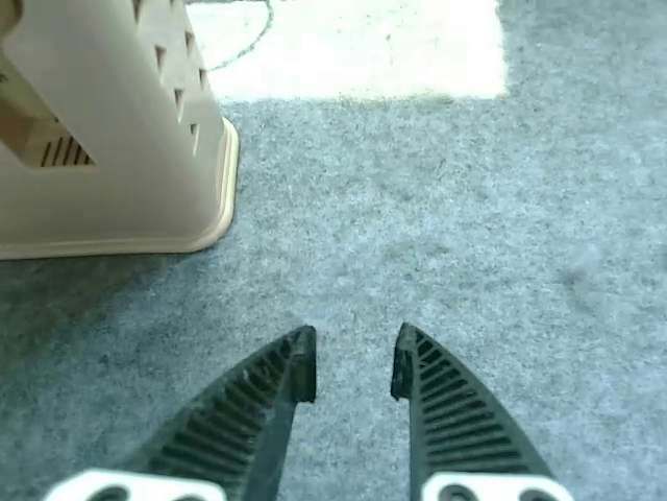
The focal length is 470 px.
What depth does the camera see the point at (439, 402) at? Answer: 9.6cm.
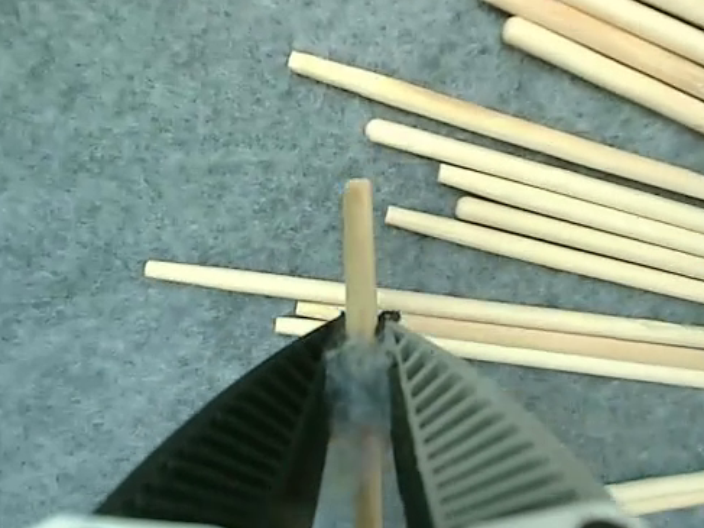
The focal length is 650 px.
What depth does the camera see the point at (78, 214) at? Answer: 16.7cm.
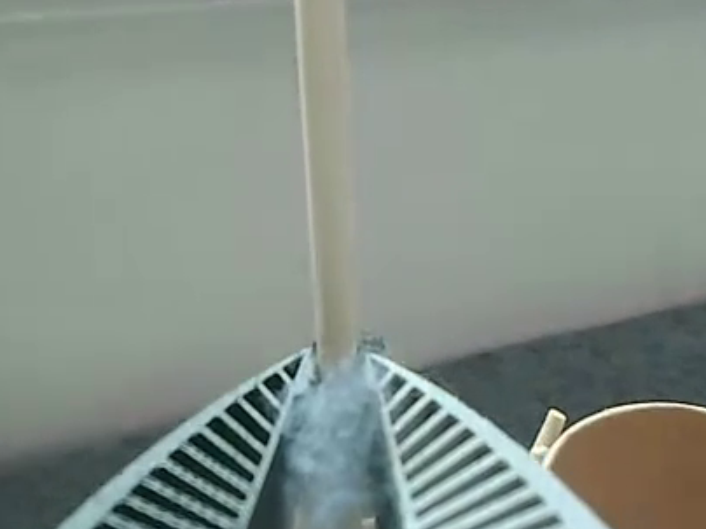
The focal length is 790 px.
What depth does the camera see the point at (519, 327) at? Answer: 52.2cm.
